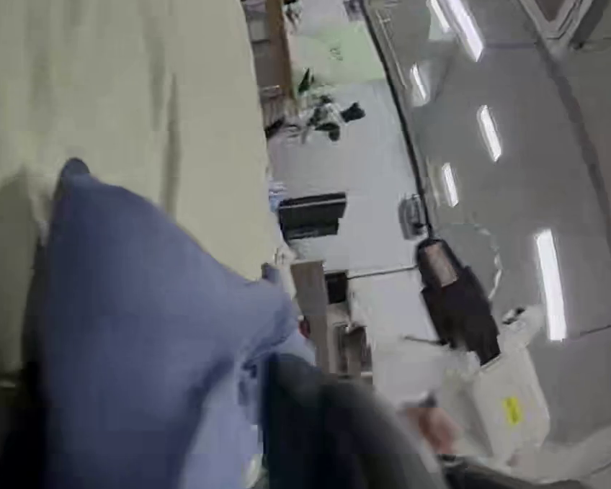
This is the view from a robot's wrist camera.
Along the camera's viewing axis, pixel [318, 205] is 6.53 m out.
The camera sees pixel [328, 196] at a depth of 6.47 m.
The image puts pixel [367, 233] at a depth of 6.81 m.
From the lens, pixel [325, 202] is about 6.48 m away.
